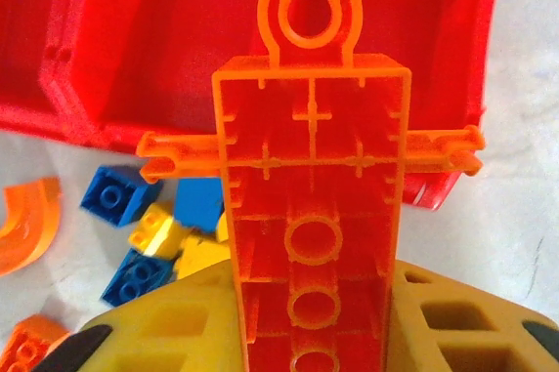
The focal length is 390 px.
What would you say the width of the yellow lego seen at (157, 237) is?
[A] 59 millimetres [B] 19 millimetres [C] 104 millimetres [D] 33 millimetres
D
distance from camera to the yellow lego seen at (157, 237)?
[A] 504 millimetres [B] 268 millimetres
B
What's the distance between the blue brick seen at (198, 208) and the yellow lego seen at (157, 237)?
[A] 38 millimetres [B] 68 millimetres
A
